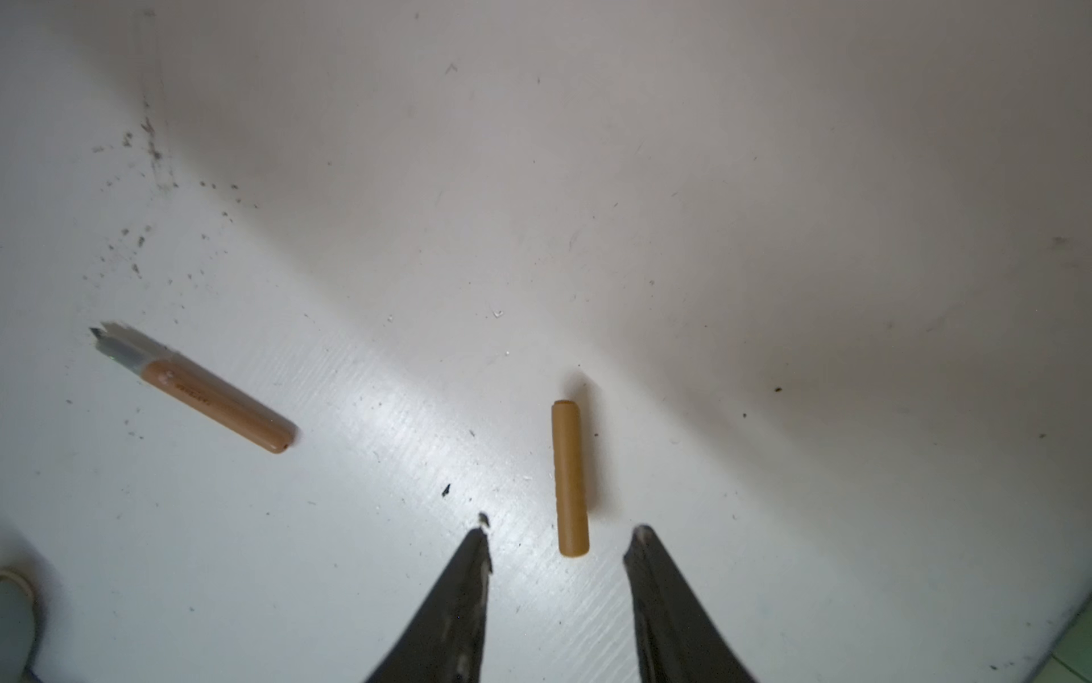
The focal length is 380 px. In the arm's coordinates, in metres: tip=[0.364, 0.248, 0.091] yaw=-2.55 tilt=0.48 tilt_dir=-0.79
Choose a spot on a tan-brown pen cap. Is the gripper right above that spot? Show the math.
Tan-brown pen cap: at (574, 544)
Where the gripper would land: (570, 458)
Offset right in the picture ≈ 0.001 m
Offset up in the picture ≈ -0.033 m
Picture right, in the arm's axes = (cos(yaw), sin(yaw)) = (cos(-2.55), sin(-2.55)) = (-0.830, -0.558)
Picture up, in the arm's axes = (-sin(yaw), cos(yaw)) = (0.558, -0.830)
Move = offset right × picture right + offset up × picture up = 0.001 × (-0.830, -0.558) + (-0.033) × (0.558, -0.830) = (-0.019, 0.027) m
Goal = tip + move = (0.364, 0.248) + (-0.019, 0.027) = (0.345, 0.275) m
Length of the move = √((-0.019)² + 0.027²) = 0.033 m
Lined up (within 0.02 m)? 0.033 ≥ 0.02, so no
